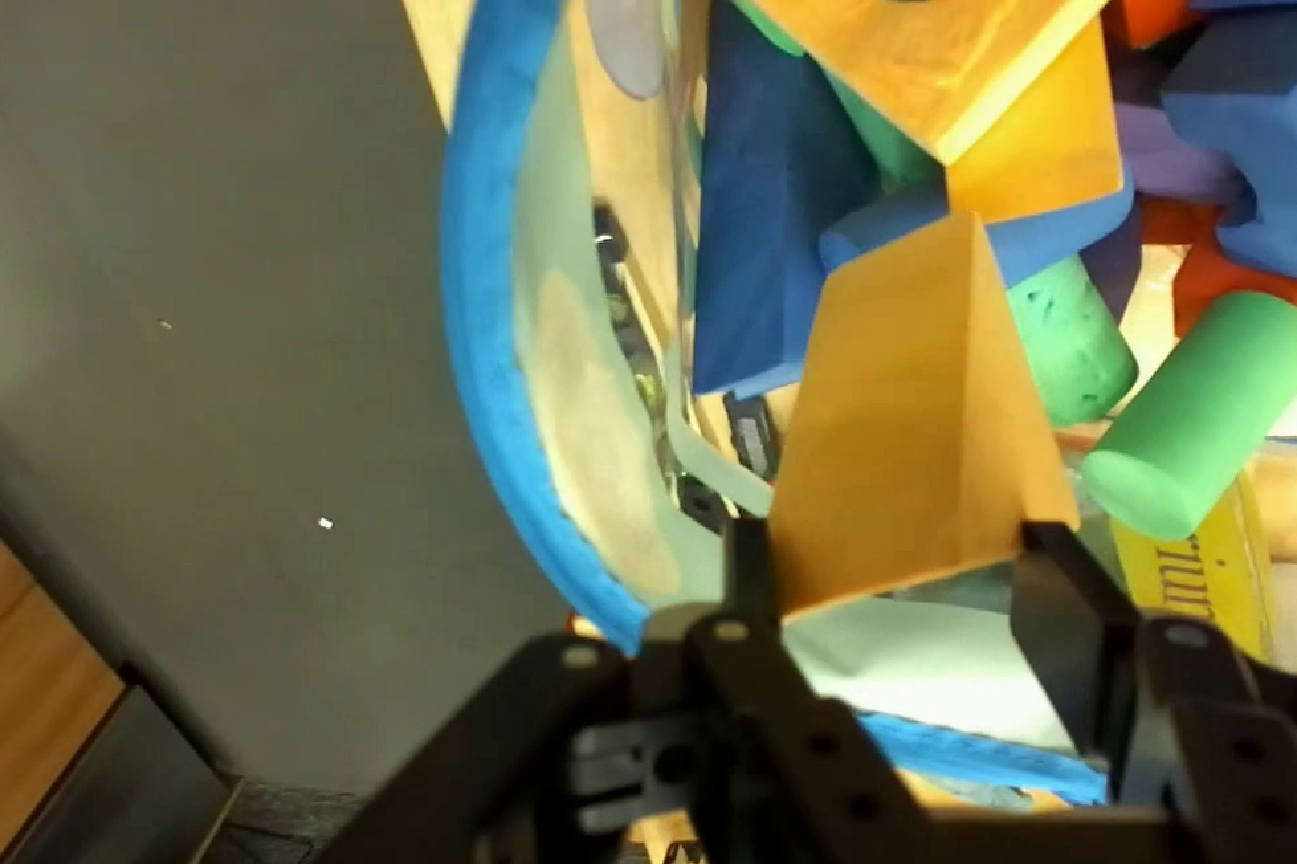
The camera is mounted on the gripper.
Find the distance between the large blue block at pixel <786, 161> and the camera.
roughly 28.2 cm
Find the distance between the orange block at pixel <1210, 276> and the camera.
roughly 31.7 cm
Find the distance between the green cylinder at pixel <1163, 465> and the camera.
roughly 28.4 cm
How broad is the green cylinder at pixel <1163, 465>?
roughly 3.6 cm
